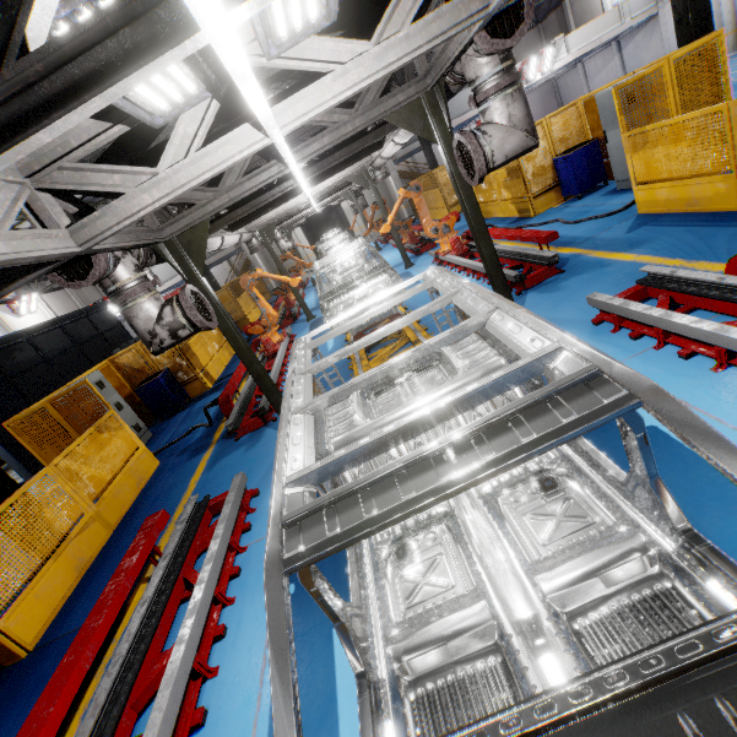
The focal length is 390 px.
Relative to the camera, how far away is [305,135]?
6.73m

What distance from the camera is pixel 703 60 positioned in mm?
7046

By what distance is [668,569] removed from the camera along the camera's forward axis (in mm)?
2036

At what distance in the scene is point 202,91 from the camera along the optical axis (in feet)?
9.47

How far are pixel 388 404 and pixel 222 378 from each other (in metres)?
10.2

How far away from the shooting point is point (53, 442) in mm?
8006

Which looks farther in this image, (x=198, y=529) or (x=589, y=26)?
(x=589, y=26)

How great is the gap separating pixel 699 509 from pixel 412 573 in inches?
75.5

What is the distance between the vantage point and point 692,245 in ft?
18.3

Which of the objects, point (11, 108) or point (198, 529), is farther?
point (198, 529)

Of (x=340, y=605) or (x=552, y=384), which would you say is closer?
(x=552, y=384)

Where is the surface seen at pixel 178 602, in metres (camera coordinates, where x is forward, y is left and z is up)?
(4.06, 1.98, -2.43)

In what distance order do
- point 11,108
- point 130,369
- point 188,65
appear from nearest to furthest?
point 11,108, point 188,65, point 130,369

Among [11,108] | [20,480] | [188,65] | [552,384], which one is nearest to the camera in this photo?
[552,384]

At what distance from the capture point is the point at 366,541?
9.94ft

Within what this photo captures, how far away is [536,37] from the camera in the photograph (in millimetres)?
33640

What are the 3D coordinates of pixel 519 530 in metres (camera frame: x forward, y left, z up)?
(2.67, -1.01, -1.09)

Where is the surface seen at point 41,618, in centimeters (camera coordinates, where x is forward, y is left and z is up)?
(497, 418, -319)

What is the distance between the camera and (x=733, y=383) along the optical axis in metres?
3.29

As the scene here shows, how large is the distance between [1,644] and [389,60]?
7.39m

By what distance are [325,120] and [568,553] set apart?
5.31 m

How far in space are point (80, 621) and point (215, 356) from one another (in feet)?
32.0

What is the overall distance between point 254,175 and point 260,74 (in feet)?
4.08
